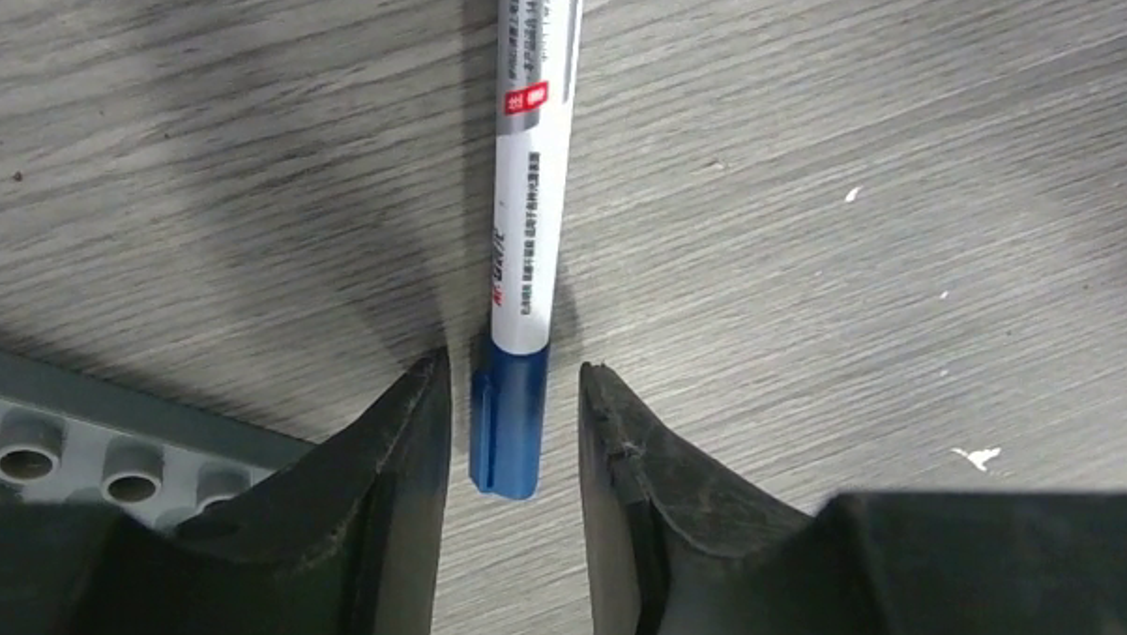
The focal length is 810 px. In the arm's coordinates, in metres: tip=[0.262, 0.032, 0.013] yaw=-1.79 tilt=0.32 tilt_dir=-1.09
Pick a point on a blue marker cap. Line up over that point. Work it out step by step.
Blue marker cap: pixel (510, 377)
Where the gripper would land: (510, 375)
Gap right in the picture ≈ -0.001 m
Gap up in the picture ≈ 0.005 m
Picture right, in the arm's axes = (cos(yaw), sin(yaw)) = (cos(-1.79), sin(-1.79)) = (-0.217, -0.976)
Picture up, in the arm's axes = (-sin(yaw), cos(yaw)) = (0.976, -0.217)
Move = gap right * picture right + gap up * picture up = -0.001 * (-0.217, -0.976) + 0.005 * (0.976, -0.217) = (0.005, 0.000) m
Target = tip + move = (0.262, 0.032) + (0.005, 0.000) = (0.267, 0.032) m
Distance to move = sqrt(0.005^2 + 0.000^2) = 0.005 m
Lined up before moving (within 0.02 m)? 0.005 < 0.02, so yes
